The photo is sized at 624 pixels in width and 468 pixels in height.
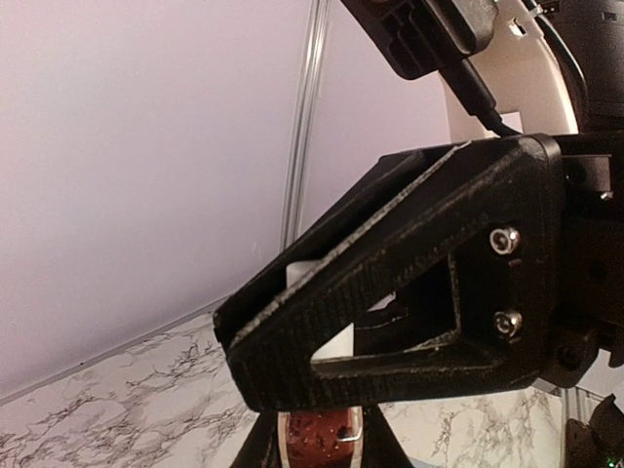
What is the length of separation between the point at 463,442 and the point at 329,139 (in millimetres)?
648

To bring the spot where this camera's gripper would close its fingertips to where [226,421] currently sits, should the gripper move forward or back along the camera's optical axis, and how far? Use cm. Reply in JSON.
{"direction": "forward", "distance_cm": 30.8}

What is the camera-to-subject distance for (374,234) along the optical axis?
0.217 ft

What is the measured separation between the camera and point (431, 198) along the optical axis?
0.065 m

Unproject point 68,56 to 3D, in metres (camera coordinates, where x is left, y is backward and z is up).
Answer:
(0.328, -0.299, 0.242)

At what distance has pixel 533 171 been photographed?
0.061 m

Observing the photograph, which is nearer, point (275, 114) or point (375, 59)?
point (375, 59)

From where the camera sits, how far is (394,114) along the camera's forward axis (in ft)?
2.028

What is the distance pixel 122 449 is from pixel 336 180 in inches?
25.64

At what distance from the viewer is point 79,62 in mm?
316

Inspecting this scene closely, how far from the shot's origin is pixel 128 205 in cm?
46.1

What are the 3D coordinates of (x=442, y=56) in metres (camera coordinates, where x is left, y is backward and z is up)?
(-0.033, -0.073, 0.048)

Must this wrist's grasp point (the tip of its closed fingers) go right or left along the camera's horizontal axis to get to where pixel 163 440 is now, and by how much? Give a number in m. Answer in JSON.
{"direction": "left", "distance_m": 0.206}

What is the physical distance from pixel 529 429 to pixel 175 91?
813mm

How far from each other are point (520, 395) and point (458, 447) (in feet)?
0.651

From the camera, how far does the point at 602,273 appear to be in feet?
0.198

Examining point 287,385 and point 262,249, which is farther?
point 262,249

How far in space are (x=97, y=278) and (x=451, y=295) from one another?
0.533 meters

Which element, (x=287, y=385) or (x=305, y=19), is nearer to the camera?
(x=287, y=385)

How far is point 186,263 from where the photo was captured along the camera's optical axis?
0.600 meters

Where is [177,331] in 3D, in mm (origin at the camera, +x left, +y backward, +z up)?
(263, -563, -170)

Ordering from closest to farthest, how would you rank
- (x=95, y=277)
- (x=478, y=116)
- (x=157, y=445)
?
1. (x=478, y=116)
2. (x=157, y=445)
3. (x=95, y=277)

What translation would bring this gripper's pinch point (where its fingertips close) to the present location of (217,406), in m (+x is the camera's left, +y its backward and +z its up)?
(0.147, -0.329, -0.188)

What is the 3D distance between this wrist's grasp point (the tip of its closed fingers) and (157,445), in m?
0.386

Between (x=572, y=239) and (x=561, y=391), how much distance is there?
0.696 metres

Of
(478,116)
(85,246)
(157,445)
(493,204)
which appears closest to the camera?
(493,204)

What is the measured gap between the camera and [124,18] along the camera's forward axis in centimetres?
33.8
